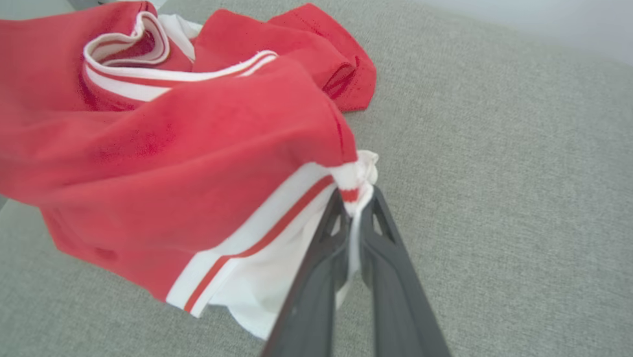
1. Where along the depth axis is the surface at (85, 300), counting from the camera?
19.5 cm.
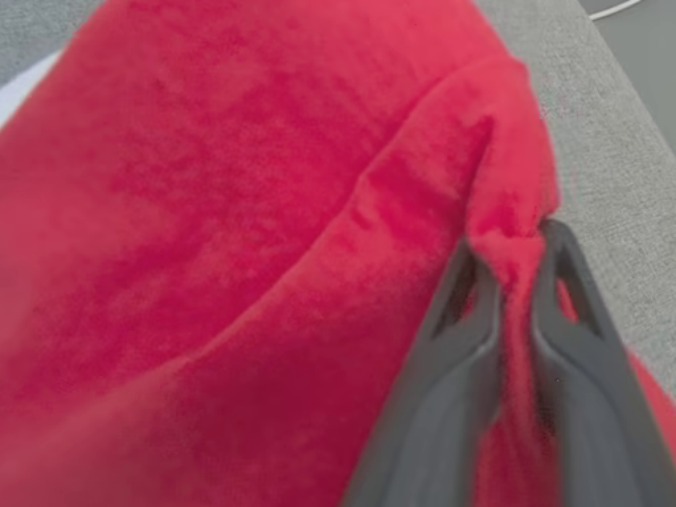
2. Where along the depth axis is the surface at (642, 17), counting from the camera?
69.7 cm.
